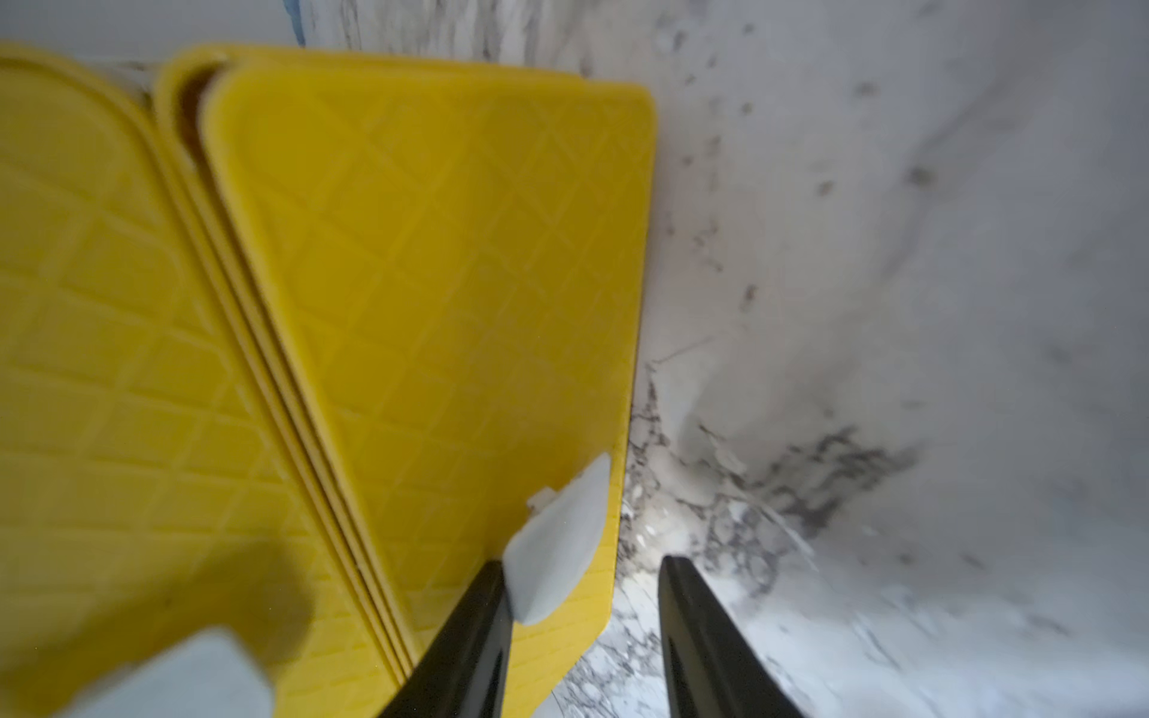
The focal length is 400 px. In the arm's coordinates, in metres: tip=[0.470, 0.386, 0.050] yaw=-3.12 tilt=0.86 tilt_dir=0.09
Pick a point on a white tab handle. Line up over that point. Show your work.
White tab handle: at (559, 548)
Where the gripper would land: (682, 496)
Error right in the image ~ -0.009 m
Error up in the image ~ 0.003 m
Image right, in the arm's axes = (cos(yaw), sin(yaw)) = (cos(-3.12), sin(-3.12)) = (-1.000, -0.022)
Image up, in the arm's axes = (-sin(yaw), cos(yaw)) = (0.022, -1.000)
Move = error right * image right + error up * image up = -0.009 * (-1.000, -0.022) + 0.003 * (0.022, -1.000) = (0.009, -0.003) m
Target = tip + move = (0.470, 0.386) + (0.009, -0.003) = (0.479, 0.383) m
Distance to move = sqrt(0.009**2 + (-0.003)**2) = 0.009 m
Lined up before moving (within 0.02 m)? 0.009 < 0.02, so yes
